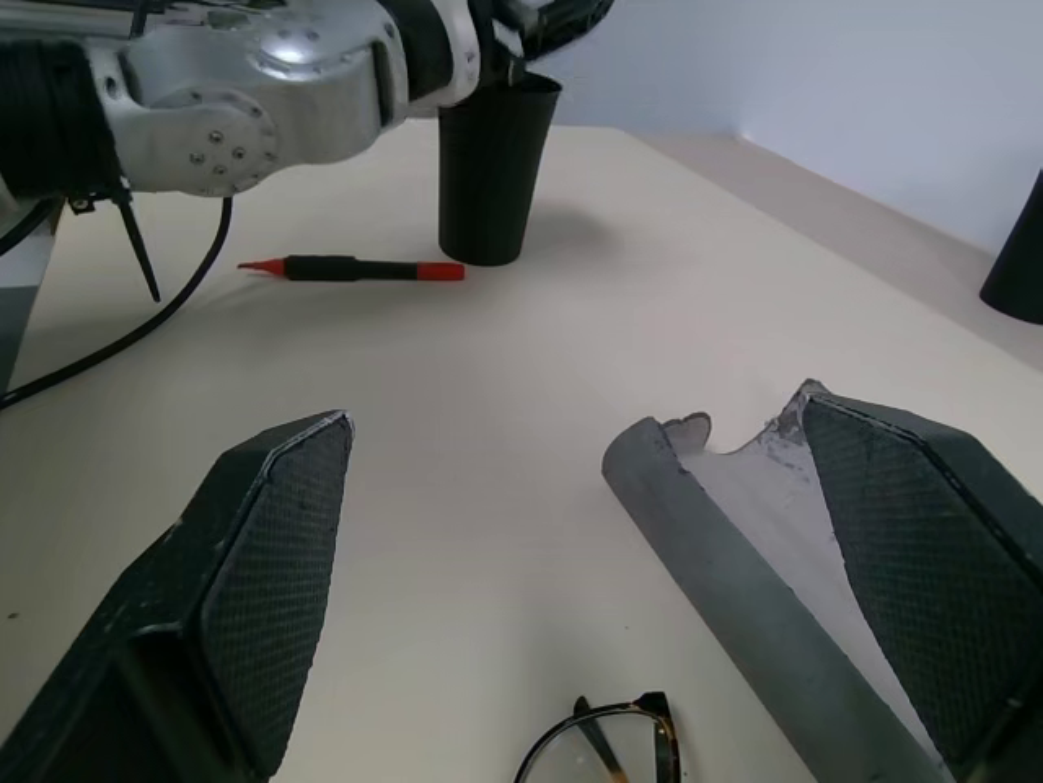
Before the grasp: does the black cup fit within a 10 centimeters grip aperture? (Y/N)
Y
How far would I have to move to get from the black cup to the red cap in a straight line?
My estimate is 7.9 centimeters.
How far off is the red cap from whoever took this picture?
Somewhere near 41.6 centimeters.
Need to know how long the black cup is before moving on.
Roughly 11.5 centimeters.
Tell me how far into the scene the black cup sits, measured from the camera.
The black cup sits about 39.3 centimeters away.
